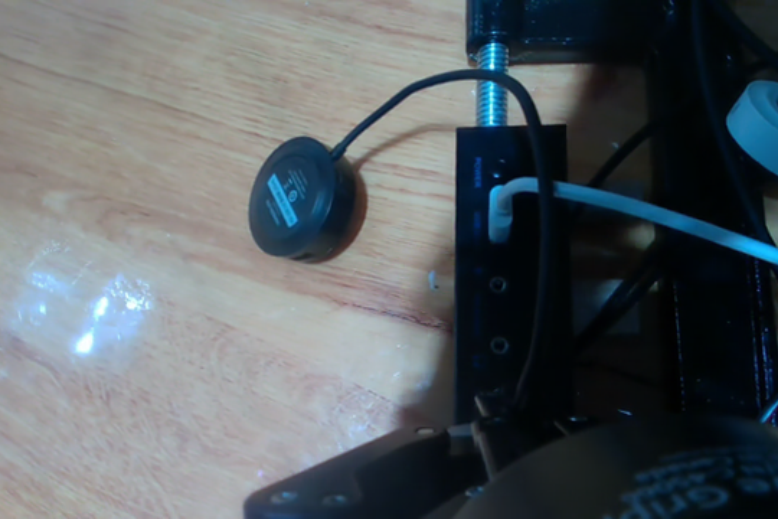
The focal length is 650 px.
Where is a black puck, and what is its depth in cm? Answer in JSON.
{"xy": [301, 199], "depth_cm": 30.7}
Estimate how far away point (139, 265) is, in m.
0.35
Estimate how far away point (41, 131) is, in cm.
37.6
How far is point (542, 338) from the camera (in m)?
0.20
